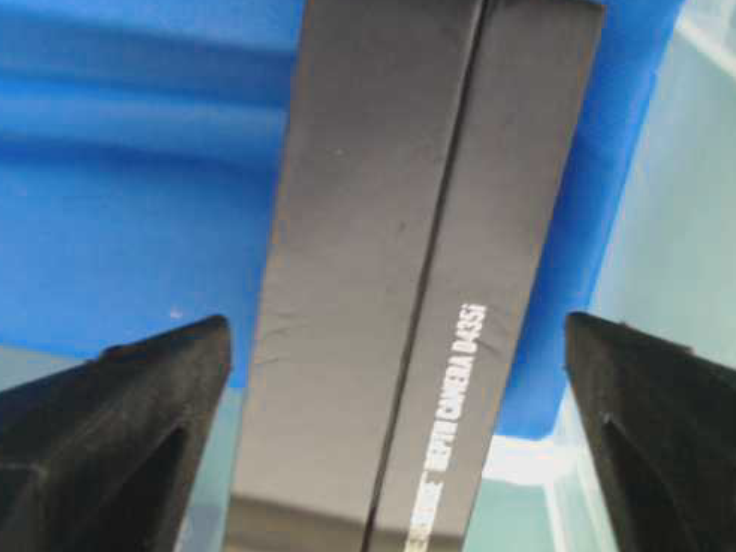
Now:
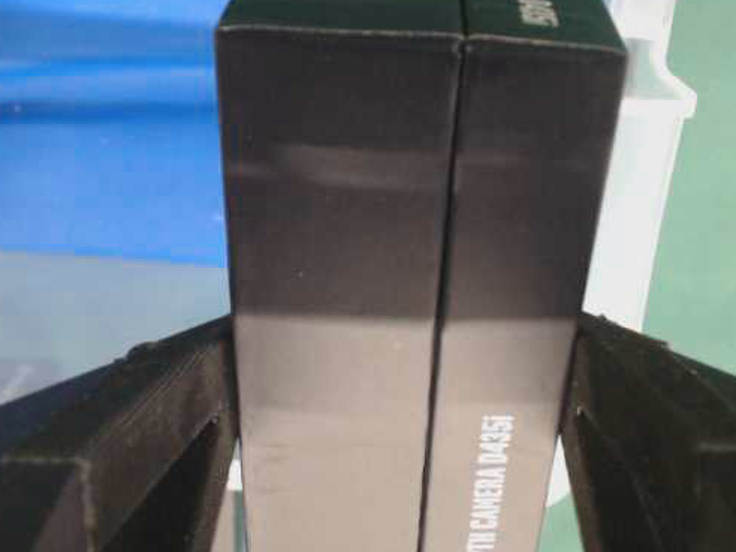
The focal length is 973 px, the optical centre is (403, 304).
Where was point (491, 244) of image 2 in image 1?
moved
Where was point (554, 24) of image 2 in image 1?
moved
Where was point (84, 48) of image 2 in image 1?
[1, 60]
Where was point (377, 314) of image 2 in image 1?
moved
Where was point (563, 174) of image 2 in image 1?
moved
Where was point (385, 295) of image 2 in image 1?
moved
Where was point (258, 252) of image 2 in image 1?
moved
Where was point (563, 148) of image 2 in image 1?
moved
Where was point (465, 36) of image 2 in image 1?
moved
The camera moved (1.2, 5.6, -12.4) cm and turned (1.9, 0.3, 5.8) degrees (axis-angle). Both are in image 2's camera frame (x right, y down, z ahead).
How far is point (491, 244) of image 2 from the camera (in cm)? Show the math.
In image 1: it moved, so can't triangulate
Depth ≈ 11.9 cm
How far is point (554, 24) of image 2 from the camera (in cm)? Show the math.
In image 1: it moved, so can't triangulate
Depth ≈ 10.9 cm
